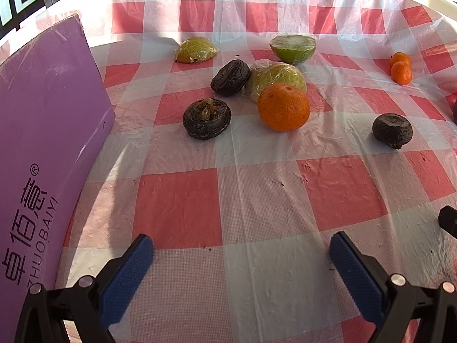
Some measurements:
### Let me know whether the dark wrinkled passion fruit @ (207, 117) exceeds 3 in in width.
No

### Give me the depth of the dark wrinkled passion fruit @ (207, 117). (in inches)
5.9 in

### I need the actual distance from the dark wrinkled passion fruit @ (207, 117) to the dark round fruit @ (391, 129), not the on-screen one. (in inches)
6.0 in

